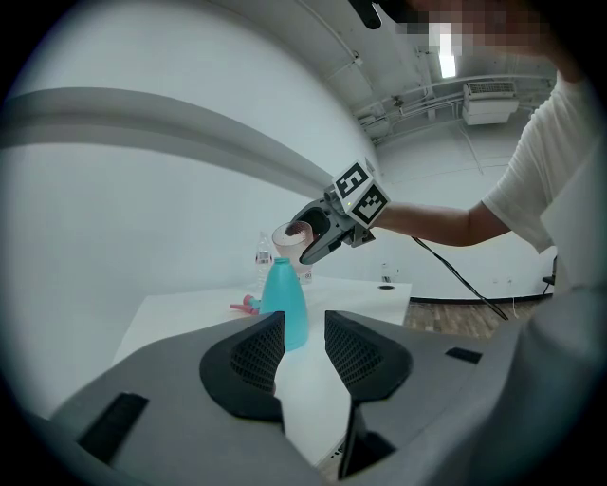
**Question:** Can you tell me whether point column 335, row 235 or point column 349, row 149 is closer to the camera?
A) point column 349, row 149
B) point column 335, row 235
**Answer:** B

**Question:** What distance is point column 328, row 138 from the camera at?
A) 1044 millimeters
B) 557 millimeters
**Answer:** A

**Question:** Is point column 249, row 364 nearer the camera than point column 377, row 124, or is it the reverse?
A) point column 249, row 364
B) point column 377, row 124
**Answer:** A

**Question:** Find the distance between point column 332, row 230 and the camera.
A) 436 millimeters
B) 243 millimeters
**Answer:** B

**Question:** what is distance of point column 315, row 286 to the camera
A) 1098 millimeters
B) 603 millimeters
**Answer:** B

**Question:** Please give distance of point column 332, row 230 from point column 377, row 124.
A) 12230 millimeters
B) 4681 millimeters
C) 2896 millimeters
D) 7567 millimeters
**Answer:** C

